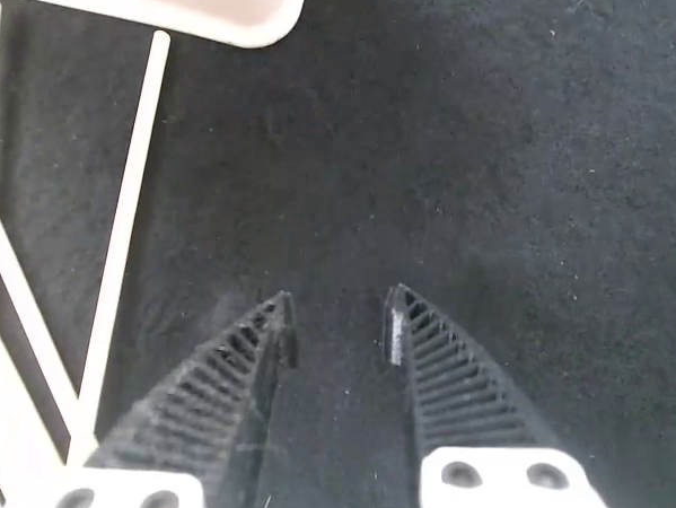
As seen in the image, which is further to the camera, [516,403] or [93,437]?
[93,437]

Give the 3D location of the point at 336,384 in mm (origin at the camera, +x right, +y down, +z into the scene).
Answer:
(0, 42, 165)

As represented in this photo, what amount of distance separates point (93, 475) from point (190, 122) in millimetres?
131

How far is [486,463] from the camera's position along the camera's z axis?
79 millimetres

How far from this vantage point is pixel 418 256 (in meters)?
0.17

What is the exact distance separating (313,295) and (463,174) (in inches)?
2.59

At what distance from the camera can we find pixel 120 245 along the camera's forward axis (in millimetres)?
172

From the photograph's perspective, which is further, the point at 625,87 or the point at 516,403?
the point at 625,87

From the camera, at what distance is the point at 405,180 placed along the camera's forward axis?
0.575 feet

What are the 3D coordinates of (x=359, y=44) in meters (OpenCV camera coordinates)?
(0.008, -0.076, 0.184)

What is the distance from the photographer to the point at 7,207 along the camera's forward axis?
176 mm

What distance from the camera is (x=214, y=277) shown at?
17.1 centimetres

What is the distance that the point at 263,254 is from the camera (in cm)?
17.2

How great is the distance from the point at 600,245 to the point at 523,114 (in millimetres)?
51

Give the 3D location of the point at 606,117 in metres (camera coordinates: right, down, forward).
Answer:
(0.093, -0.047, 0.177)

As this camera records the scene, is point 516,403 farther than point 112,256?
No

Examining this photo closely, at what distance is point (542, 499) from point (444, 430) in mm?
19

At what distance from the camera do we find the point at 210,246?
0.17m

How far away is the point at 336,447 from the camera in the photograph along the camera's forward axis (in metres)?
0.16

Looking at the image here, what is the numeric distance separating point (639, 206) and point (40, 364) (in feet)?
0.66

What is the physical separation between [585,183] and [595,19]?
0.06 meters
